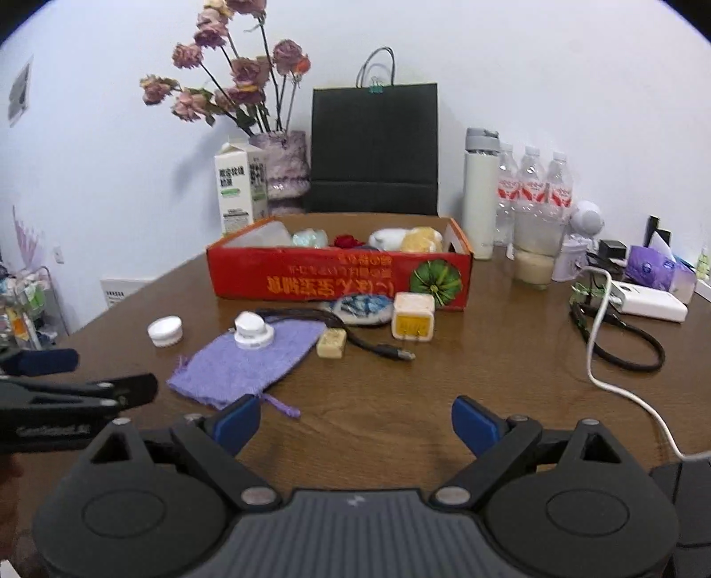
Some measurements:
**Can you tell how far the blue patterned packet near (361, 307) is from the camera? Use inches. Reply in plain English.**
The camera sees the blue patterned packet near (361, 307) at a depth of 13.9 in.

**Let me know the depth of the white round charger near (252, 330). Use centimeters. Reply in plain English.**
The distance from the camera to the white round charger near (252, 330) is 29.8 cm.

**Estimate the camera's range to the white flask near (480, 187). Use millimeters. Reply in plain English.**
The distance between the lens and the white flask near (480, 187) is 502 mm.

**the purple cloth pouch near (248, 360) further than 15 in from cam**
No

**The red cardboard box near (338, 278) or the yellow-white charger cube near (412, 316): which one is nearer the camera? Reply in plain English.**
Of the red cardboard box near (338, 278) and the yellow-white charger cube near (412, 316), the lower depth value goes to the yellow-white charger cube.

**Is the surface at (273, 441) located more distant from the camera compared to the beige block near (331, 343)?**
No

